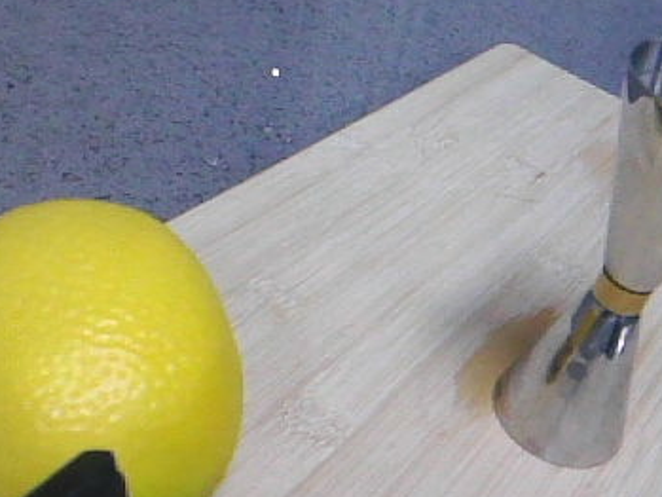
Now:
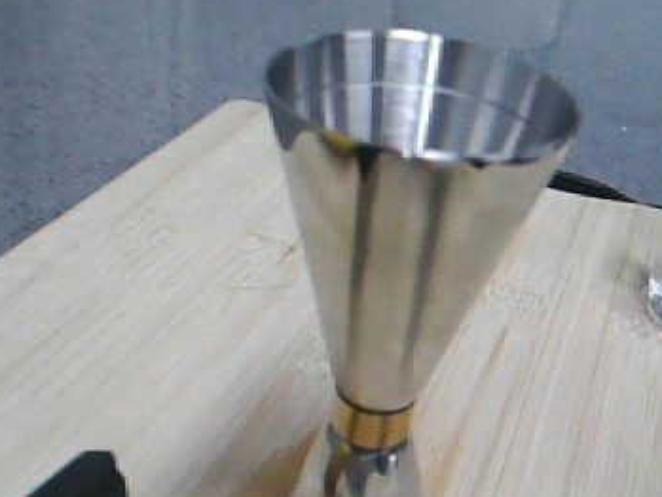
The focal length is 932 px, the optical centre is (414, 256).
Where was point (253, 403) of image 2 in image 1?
[506, 277]
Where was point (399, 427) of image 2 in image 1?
[638, 305]
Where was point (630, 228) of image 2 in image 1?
out of view
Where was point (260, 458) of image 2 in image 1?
[509, 315]
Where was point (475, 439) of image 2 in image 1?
out of view
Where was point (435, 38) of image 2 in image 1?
out of view
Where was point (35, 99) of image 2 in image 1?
[347, 8]
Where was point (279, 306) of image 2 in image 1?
[529, 215]
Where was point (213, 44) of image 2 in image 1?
out of view
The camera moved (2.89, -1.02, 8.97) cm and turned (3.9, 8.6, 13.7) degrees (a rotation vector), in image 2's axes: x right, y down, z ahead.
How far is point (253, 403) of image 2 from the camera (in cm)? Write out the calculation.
Match in image 1: (506, 277)
Lens distortion: small
With the camera's turn undone = (506, 277) rotated by (-3.9, -8.6, -13.7) degrees = (377, 334)
Shift in x = 377 − 253 = 124 px
Pixels from centre = 377 − 414 = -37 px
Depth = (focal length × move right − pixels from centre × move ahead) / shift = (932 × 2.89 − (-37) × 8.97) / 124 = (2693.48 − (-331.89)) / 124 = 3025.37 / 124 = 24.4 cm
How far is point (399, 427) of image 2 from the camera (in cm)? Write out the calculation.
Match in image 1: (638, 305)
Lens distortion: small
With the camera's turn undone = (638, 305) rotated by (-3.9, -8.6, -13.7) degrees = (509, 329)
Shift in x = 509 − 399 = 110 px
Pixels from centre = 509 − 414 = 95 px
Depth = (focal length × move right − pixels from centre × move ahead) / shift = (932 × 2.89 − 95 × 8.97) / 110 = (2693.48 − 852.15) / 110 = 1841.33 / 110 = 16.7 cm
